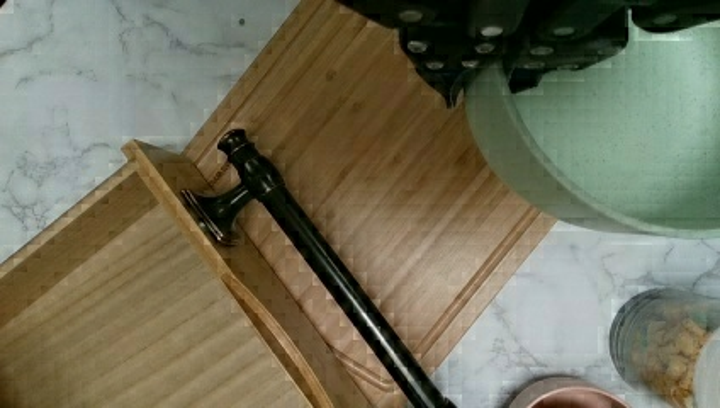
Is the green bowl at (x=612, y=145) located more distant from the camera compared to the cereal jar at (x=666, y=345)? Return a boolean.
False
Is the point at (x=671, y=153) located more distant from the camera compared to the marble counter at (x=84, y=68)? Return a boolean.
False
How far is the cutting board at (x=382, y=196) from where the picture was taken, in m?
Approx. 0.465 m
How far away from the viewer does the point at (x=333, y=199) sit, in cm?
Approx. 46.7 cm
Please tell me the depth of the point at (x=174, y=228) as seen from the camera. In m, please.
Approx. 0.459 m
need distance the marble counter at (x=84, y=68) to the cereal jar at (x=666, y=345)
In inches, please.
Approx. 21.8 in
